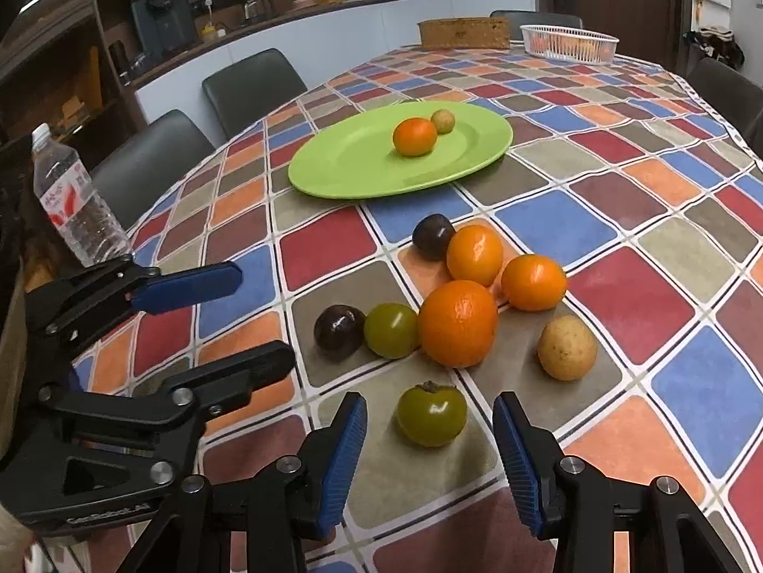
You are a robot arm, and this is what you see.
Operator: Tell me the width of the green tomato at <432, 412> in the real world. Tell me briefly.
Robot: Just about 0.028m.
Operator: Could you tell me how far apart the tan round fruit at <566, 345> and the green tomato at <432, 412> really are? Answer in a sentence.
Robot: They're about 0.063m apart.
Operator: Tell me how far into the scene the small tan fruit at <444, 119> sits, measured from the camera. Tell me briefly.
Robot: Roughly 0.310m.
